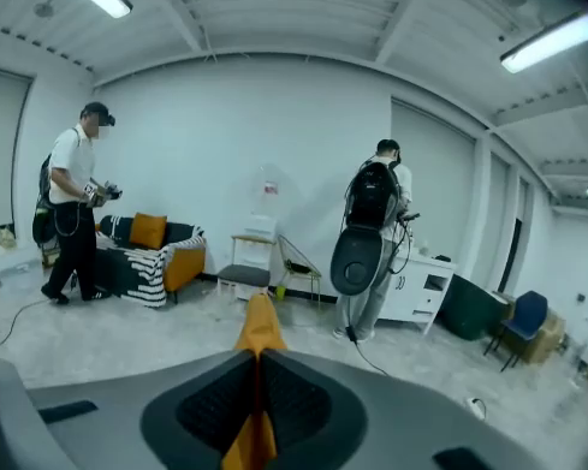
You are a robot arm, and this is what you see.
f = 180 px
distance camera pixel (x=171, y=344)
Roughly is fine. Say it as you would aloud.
eighty-six centimetres

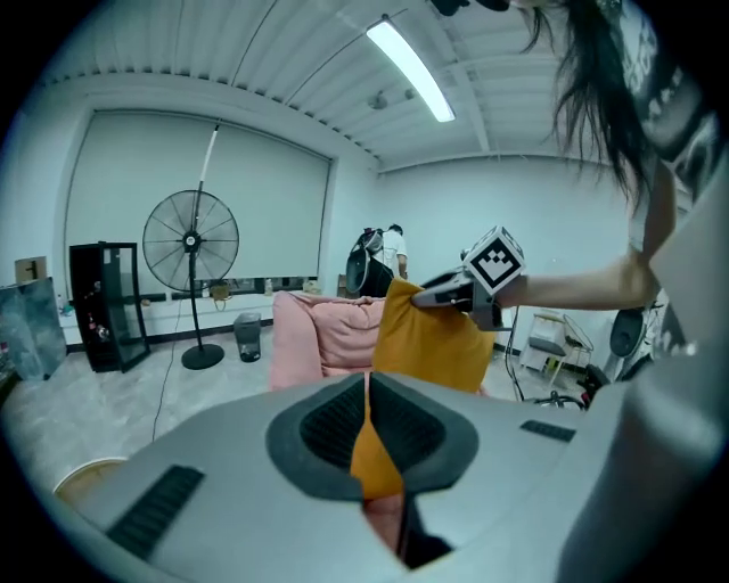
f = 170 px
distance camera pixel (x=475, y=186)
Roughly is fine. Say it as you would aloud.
one hundred ninety-seven centimetres

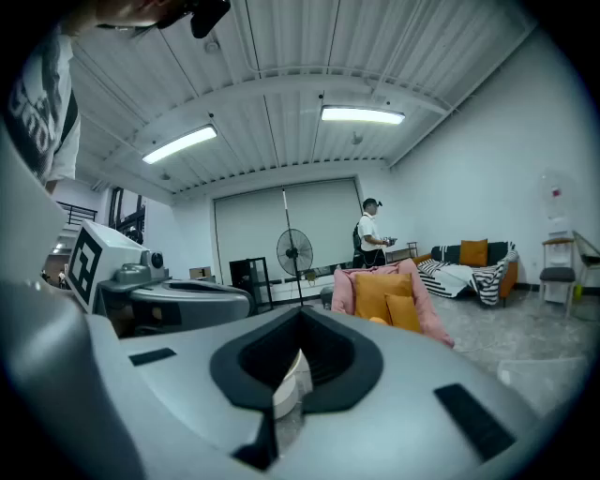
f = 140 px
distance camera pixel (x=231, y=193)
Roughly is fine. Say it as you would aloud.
two hundred ninety-eight centimetres

